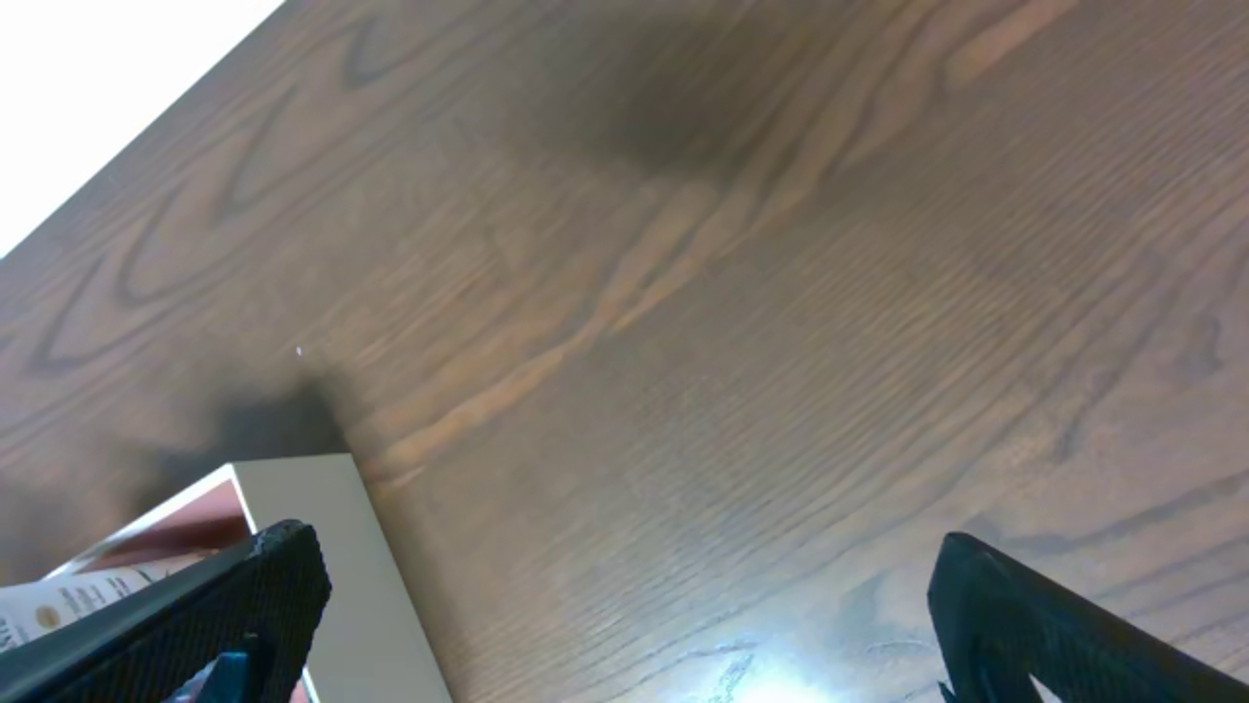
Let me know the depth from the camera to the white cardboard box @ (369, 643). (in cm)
33.4cm
